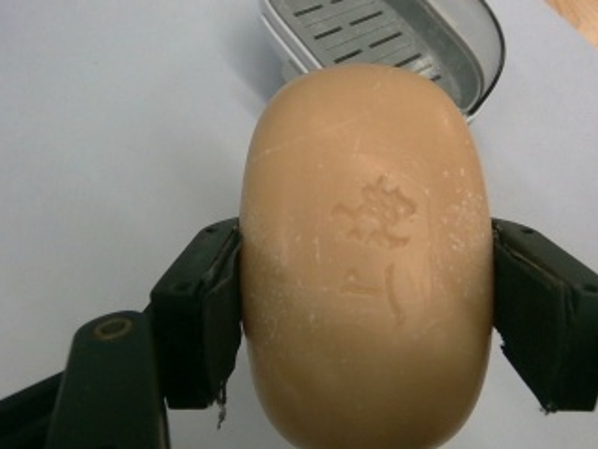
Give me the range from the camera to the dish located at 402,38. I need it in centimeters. About 20.1 centimeters.
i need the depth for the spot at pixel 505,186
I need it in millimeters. About 226 millimeters.
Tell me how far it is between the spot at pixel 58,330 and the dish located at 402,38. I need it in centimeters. About 22.2 centimeters.
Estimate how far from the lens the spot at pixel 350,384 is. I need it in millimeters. About 72 millimeters.
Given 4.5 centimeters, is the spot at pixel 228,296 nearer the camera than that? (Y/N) N.
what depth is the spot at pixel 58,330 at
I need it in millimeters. About 205 millimeters.
